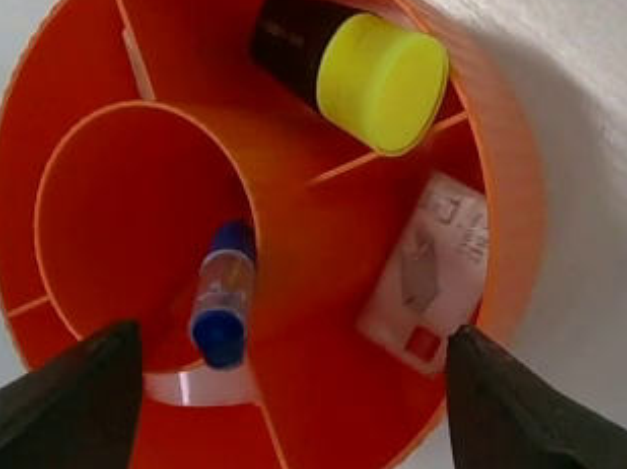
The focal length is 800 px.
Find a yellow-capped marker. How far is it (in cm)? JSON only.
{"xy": [370, 72], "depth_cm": 16.7}
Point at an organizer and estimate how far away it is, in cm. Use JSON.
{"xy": [145, 132], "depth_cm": 18.8}
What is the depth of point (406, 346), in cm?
22.4
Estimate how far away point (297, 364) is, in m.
0.208
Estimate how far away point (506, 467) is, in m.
0.102
